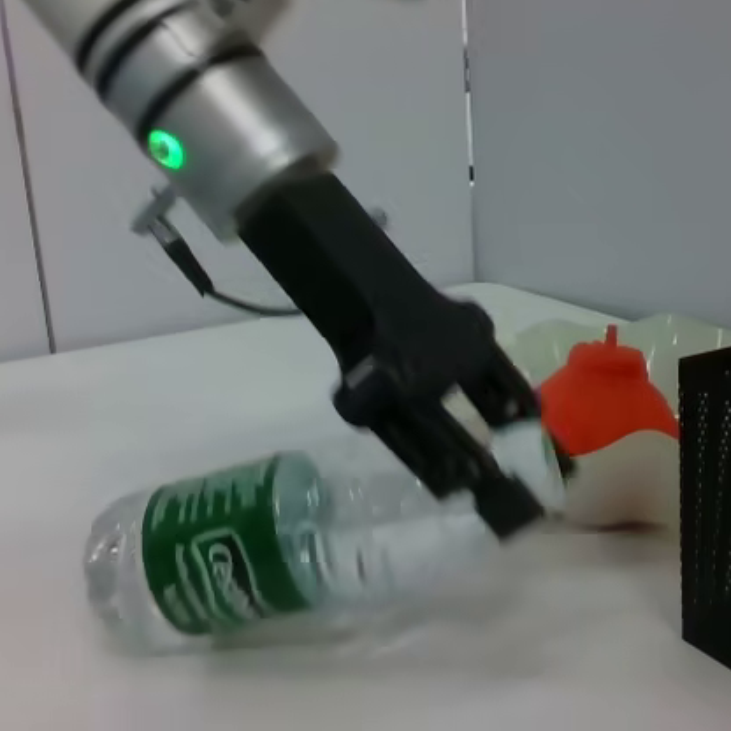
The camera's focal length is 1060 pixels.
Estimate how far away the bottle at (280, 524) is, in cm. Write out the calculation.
Actual size ≈ 5.4 cm
Endpoints: (264, 461), (302, 611)
Apparent size = √((302 − 264)² + (611 − 461)²) = 155 px
Depth = focal length × actual size / apparent size = 1060 × 5.4 / 155 = 36.9 cm
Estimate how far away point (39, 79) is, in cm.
83.9
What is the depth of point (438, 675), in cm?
38.7
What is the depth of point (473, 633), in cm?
41.4
